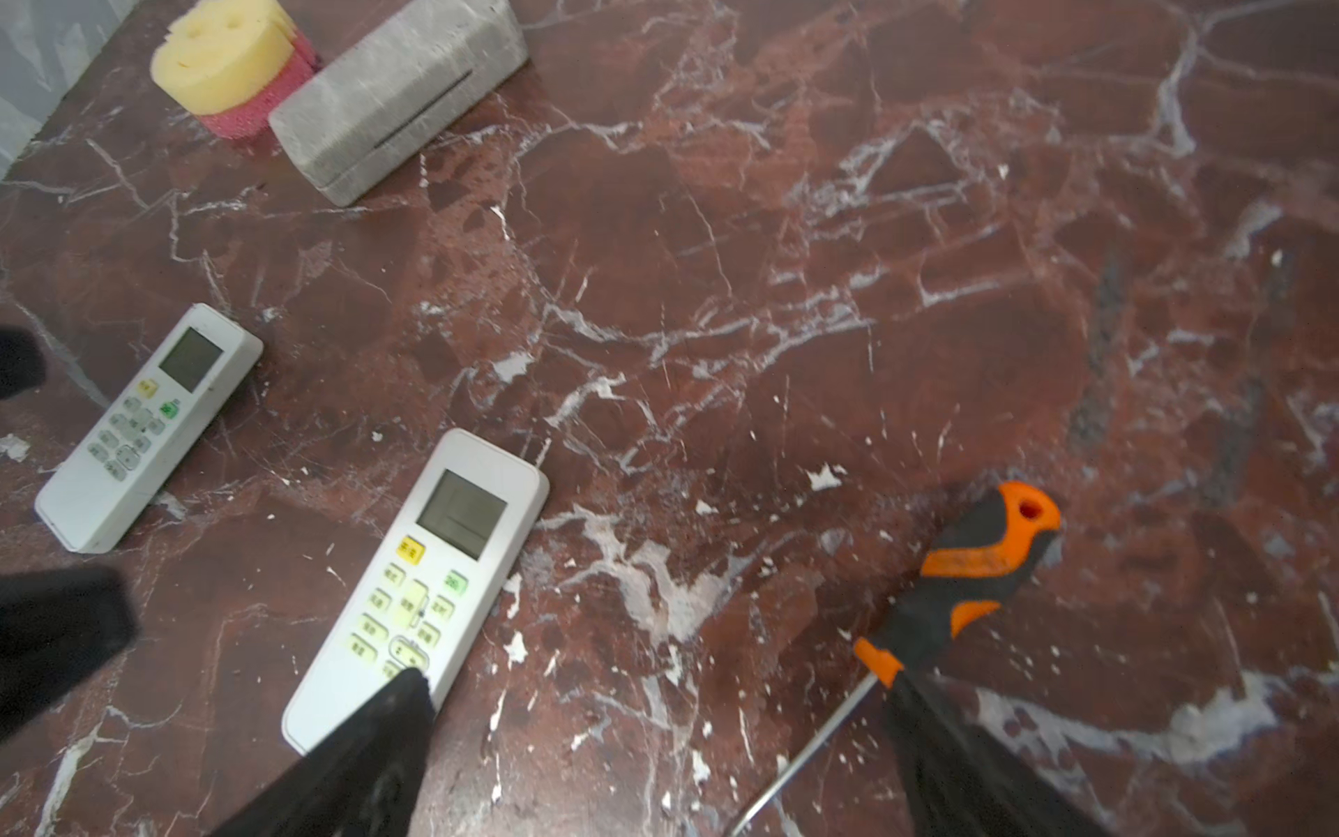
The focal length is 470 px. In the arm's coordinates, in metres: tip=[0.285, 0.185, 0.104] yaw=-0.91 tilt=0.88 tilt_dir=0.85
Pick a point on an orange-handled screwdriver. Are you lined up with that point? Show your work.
Orange-handled screwdriver: at (987, 550)
Going straight down, the gripper lands at: (702, 661)
Error right in the picture ~ 0.097 m
Error up in the picture ~ 0.031 m
Picture right, in the arm's axes = (cos(yaw), sin(yaw)) = (cos(-0.91), sin(-0.91)) = (0.614, -0.790)
Picture up, in the arm's axes = (-sin(yaw), cos(yaw)) = (0.790, 0.614)
Move = error right * picture right + error up * picture up = 0.097 * (0.614, -0.790) + 0.031 * (0.790, 0.614) = (0.084, -0.058) m
Goal = tip + move = (0.285, 0.185) + (0.084, -0.058) = (0.369, 0.127) m
Length of the move = sqrt(0.084**2 + (-0.058)**2) = 0.102 m
Lined up (within 0.02 m)? 0.102 >= 0.02, so no
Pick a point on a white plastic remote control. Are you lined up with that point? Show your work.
White plastic remote control: at (429, 585)
Going straight down, the gripper lands at: (702, 661)
Error right in the picture ~ -0.109 m
Error up in the picture ~ 0.028 m
Picture right, in the arm's axes = (cos(yaw), sin(yaw)) = (cos(-0.91), sin(-0.91)) = (0.614, -0.790)
Picture up, in the arm's axes = (-sin(yaw), cos(yaw)) = (0.790, 0.614)
Move = error right * picture right + error up * picture up = -0.109 * (0.614, -0.790) + 0.028 * (0.790, 0.614) = (-0.045, 0.103) m
Goal = tip + move = (0.285, 0.185) + (-0.045, 0.103) = (0.240, 0.288) m
Length of the move = sqrt((-0.045)**2 + 0.103**2) = 0.112 m
Lined up (within 0.02 m)? 0.112 >= 0.02, so no
